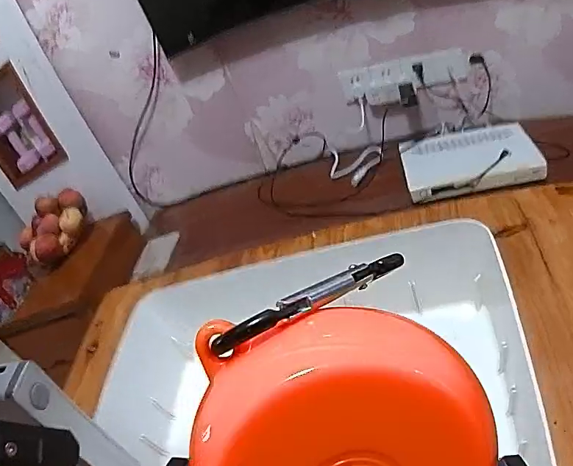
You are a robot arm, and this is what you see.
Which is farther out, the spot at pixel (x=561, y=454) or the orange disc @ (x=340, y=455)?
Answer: It's the spot at pixel (x=561, y=454).
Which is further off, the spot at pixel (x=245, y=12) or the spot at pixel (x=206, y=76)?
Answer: That's the spot at pixel (x=206, y=76).
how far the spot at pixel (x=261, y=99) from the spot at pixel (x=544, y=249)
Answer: The distance is about 98.1 cm.
